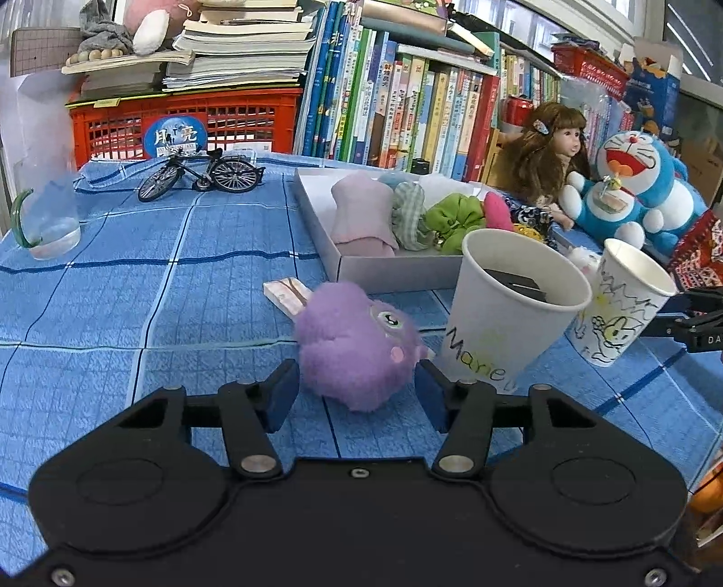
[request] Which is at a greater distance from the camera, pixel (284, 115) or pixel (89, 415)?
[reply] pixel (284, 115)
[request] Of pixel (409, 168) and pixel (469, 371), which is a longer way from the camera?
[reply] pixel (409, 168)
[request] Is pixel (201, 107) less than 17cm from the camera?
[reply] no
